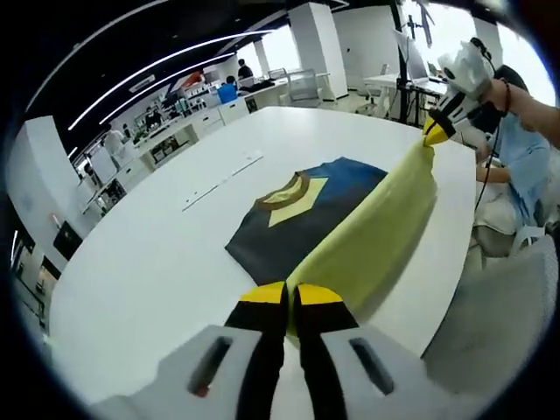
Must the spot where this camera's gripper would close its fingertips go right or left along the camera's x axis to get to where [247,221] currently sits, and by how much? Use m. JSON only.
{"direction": "left", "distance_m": 0.079}

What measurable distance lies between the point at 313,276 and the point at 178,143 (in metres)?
4.611

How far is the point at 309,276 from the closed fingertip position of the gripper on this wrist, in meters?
0.018

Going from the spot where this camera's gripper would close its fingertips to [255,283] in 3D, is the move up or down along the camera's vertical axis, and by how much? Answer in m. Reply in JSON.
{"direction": "down", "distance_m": 0.065}

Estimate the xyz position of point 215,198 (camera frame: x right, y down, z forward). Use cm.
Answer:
(-19.1, -2.4, 46.1)

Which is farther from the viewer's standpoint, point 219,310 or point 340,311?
point 219,310

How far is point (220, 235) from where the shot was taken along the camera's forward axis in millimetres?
355

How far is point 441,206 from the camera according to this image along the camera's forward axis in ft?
0.878

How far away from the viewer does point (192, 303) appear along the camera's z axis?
0.254 m

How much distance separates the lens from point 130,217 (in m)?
0.542

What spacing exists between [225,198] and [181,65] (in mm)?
6479

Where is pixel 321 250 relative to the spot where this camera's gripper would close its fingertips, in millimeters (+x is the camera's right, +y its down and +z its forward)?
(28, -18, 12)

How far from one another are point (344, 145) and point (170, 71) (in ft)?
21.093

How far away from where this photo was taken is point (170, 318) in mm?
234

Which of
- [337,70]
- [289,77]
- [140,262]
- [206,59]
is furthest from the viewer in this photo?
[206,59]

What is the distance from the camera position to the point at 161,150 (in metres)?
3.371

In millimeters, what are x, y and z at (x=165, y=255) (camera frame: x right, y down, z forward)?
(-283, 110, 350)

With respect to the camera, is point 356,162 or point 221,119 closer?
point 356,162

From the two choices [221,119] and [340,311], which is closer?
[340,311]

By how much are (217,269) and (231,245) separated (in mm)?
51

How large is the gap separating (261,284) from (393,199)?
21.1cm

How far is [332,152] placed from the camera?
483 millimetres

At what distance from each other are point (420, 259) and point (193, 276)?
38.4cm

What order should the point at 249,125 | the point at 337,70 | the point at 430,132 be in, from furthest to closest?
the point at 337,70
the point at 249,125
the point at 430,132

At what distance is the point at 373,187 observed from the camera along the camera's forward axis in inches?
13.50

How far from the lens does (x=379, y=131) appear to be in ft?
1.734

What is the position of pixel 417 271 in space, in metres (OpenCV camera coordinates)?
(0.186, 0.092, 0.207)
